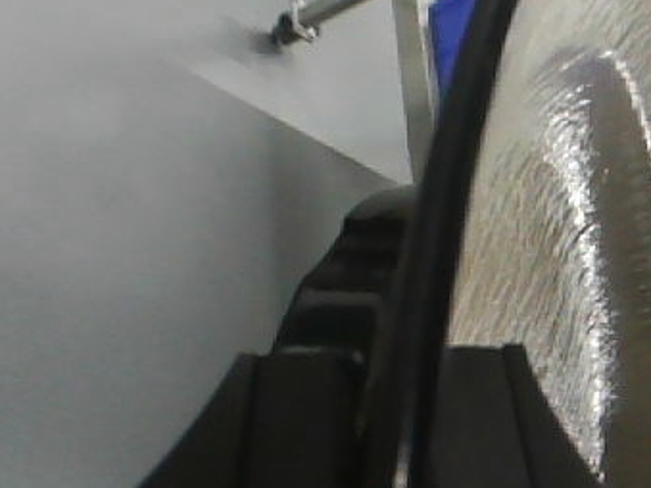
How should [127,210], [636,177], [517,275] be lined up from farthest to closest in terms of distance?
[127,210] → [636,177] → [517,275]

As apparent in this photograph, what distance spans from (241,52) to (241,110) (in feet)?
0.49

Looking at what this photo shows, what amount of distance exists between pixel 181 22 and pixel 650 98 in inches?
67.18

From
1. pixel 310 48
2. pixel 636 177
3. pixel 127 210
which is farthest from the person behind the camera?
pixel 310 48

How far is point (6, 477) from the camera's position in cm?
121.7

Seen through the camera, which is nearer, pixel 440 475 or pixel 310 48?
pixel 440 475

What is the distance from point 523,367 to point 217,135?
5.702 ft

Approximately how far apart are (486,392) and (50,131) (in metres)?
1.42

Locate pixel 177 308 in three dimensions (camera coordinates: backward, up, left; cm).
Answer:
(-156.7, -10.5, 24.0)

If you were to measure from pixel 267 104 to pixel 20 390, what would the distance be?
0.92 meters

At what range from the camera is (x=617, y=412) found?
0.23 m

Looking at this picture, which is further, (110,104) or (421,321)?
(110,104)

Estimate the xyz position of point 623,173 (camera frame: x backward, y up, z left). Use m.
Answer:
(-0.208, 0.016, -0.067)

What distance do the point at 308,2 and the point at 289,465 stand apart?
199.3cm

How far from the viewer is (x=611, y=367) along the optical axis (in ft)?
0.75

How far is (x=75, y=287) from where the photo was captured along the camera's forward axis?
55.00 inches

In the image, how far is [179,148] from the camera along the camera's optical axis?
170.5 centimetres

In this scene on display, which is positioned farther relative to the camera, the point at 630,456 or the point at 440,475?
the point at 630,456

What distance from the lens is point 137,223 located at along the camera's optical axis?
1.55 meters

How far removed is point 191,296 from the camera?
1.60 m

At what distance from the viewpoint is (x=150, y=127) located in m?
1.65

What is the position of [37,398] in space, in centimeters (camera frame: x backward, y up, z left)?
(-128.5, -20.3, 37.8)

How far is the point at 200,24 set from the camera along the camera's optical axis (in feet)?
6.16
